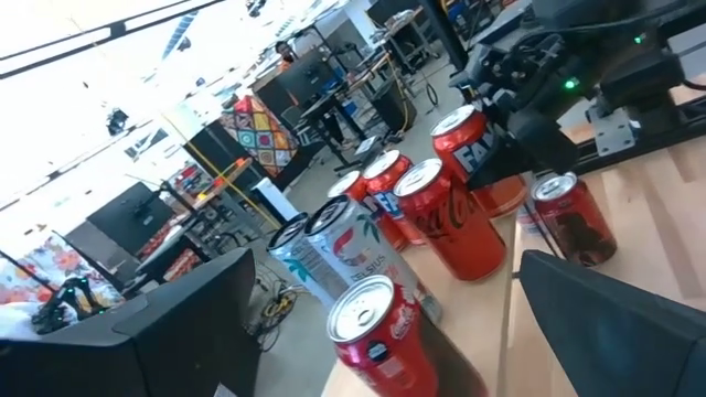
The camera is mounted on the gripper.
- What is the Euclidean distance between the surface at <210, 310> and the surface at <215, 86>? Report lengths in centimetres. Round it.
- About 579 centimetres.
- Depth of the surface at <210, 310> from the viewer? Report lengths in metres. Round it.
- About 0.08 metres.
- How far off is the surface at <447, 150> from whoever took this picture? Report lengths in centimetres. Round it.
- About 38 centimetres.
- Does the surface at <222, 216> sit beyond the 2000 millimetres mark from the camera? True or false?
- True.
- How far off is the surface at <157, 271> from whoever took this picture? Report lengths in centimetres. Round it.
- About 297 centimetres.
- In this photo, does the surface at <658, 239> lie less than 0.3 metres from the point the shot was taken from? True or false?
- False.
